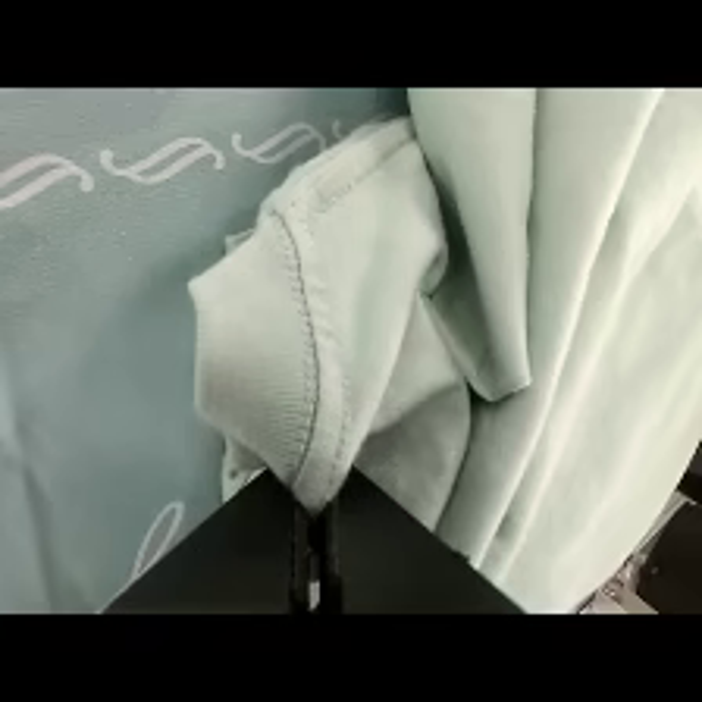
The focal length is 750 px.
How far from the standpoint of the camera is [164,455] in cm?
20.4

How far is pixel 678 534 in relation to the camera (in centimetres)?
58.8

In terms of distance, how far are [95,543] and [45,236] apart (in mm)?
82

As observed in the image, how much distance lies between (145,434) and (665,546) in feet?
1.700

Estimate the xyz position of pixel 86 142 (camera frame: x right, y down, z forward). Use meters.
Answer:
(-0.052, -0.047, 0.161)

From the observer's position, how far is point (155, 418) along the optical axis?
19.8cm

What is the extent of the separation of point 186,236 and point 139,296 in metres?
0.019

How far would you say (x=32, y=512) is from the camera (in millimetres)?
181

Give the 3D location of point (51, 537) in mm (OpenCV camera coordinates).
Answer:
(-68, 43, 187)

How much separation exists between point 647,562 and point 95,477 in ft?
1.712

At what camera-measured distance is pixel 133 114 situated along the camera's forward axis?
16.7 cm

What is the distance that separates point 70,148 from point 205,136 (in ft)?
0.115

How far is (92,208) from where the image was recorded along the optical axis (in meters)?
0.167

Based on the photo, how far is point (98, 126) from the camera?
0.162 metres

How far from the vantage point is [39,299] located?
0.165 metres

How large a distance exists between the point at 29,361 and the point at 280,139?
8.6 cm

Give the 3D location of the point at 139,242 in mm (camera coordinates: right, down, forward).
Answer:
(-45, -29, 179)

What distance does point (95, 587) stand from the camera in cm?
20.1
